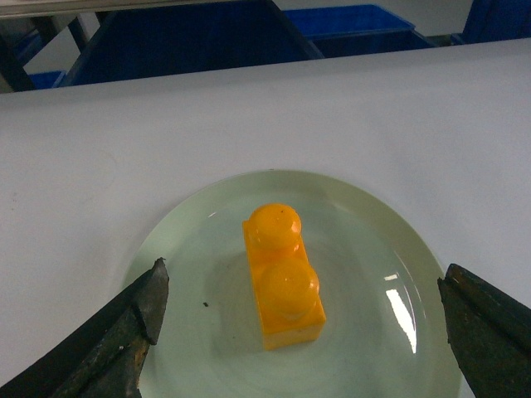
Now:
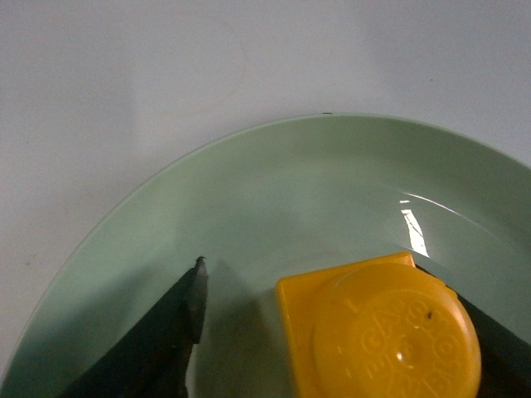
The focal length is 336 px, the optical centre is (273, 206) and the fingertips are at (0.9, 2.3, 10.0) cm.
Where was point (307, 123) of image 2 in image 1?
[264, 174]
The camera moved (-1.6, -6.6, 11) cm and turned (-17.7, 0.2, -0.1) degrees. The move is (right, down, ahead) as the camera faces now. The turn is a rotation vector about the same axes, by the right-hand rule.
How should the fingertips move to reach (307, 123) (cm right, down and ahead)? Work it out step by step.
Match in image 1: (264, 174)
Lens distortion: small
Corrected for the turn = (264, 174) rotated by (17.7, -0.2, 0.1) degrees = (262, 62)
Shift in y = 62 - 123 = -61 px
Pixels from centre = 62 - 206 = -144 px
Depth = (focal length * move down - pixels from centre * move ahead) / shift = (336 * (-6.6) - (-144) * 11) / (-61) = (-2217.6 - (-1584)) / (-61) = -633.6 / (-61) = 10.4 cm
Right of the camera = (x - centre x) * depth / focal length = (307 - 273) * 10.4 / 336 = 1.1 cm
Down from the camera = (y - centre y) * depth / focal length = (123 - 206) * 10.4 / 336 = -2.6 cm
From the fingertips = (right, down, depth) - fingertips = (1.1, -2.6, 10.4) - (0.9, 2.3, 10.0) = (0.2, -4.9, 0.4) cm
Between the fingers? no
